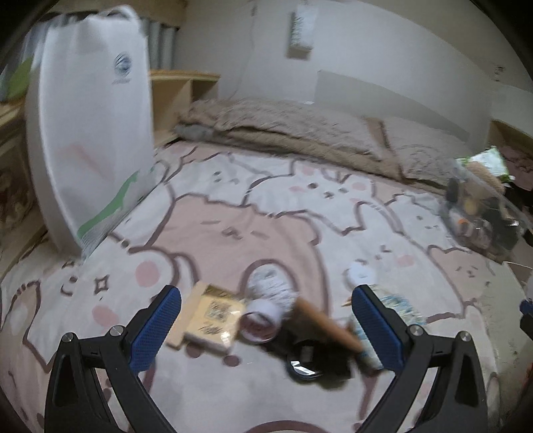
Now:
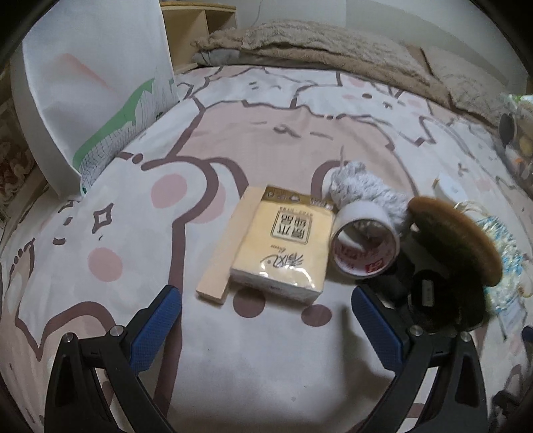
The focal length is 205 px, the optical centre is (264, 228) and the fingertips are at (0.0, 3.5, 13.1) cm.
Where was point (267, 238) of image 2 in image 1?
[203, 317]
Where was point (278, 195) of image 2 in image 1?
[213, 291]
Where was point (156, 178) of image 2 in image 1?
[138, 262]
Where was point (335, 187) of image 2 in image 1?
[251, 285]
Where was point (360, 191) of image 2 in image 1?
[264, 291]
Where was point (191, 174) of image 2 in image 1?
[162, 264]
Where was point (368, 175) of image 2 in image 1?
[275, 278]
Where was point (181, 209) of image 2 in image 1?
[156, 289]
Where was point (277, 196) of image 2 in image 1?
[213, 292]
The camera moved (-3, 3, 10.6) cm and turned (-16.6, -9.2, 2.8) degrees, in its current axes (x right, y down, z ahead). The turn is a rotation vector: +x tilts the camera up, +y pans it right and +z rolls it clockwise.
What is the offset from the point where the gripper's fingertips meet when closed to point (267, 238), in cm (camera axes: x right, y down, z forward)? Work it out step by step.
In image 1: (203, 317)
Lens distortion: too large to triangulate
Depth by eye ≈ 12.1 cm
Right of the camera = (x - centre x) * depth / focal length = (267 - 264) * 12.1 / 205 = 0.2 cm
Down from the camera = (y - centre y) * depth / focal length = (238 - 228) * 12.1 / 205 = 0.6 cm
From the fingertips = (right, down, depth) - fingertips = (0.2, 0.6, 12.1) - (0.0, 3.5, 13.1) = (0.2, -2.9, -1.0) cm
Is that point where the fingertips would close? no
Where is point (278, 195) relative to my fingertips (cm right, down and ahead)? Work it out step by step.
In image 1: (213, 291)
Lens distortion: too large to triangulate
Depth by eye ≈ 14.4 cm
Right of the camera = (x - centre x) * depth / focal length = (278 - 264) * 14.4 / 205 = 1.0 cm
Down from the camera = (y - centre y) * depth / focal length = (195 - 228) * 14.4 / 205 = -2.3 cm
From the fingertips = (right, down, depth) - fingertips = (1.0, -2.3, 14.4) - (0.0, 3.5, 13.1) = (1.0, -5.8, 1.3) cm
Is that point where the fingertips would close? no
